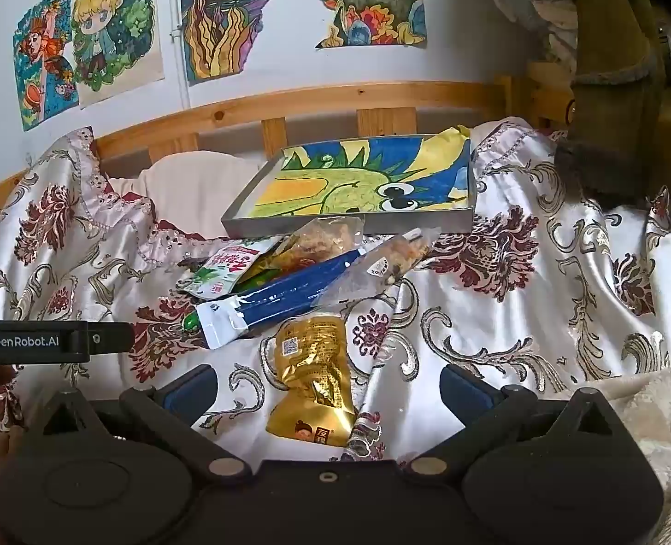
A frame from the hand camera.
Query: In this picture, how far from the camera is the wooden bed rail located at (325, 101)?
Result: 61.1 cm.
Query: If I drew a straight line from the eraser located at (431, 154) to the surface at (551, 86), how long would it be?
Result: Not in view.
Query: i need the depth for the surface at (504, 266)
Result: 30.5 cm.
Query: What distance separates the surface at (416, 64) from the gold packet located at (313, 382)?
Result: 68.8 cm.
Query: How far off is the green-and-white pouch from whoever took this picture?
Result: 36.9 cm.
